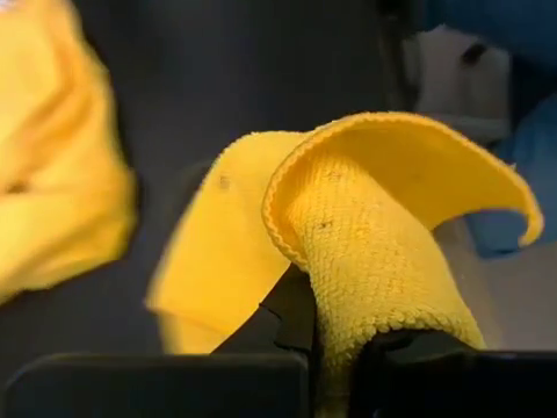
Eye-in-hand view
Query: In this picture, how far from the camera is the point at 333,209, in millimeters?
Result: 93
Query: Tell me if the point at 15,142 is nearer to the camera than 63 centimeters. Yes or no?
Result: yes
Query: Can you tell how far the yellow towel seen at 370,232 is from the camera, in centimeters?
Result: 8
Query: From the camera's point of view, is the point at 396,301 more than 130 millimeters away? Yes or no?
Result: no
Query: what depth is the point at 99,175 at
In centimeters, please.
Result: 28
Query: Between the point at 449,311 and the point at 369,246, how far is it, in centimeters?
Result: 2
